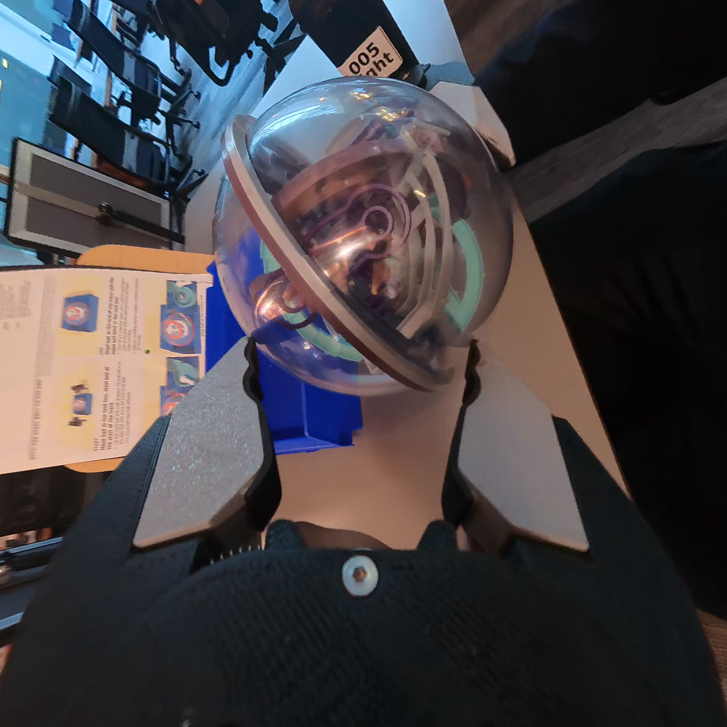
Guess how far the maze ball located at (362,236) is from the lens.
10.1 cm
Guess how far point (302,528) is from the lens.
32.3 cm
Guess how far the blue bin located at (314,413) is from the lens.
30.6 cm
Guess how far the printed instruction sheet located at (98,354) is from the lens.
43.3 cm
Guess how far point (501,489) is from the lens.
6.7 cm
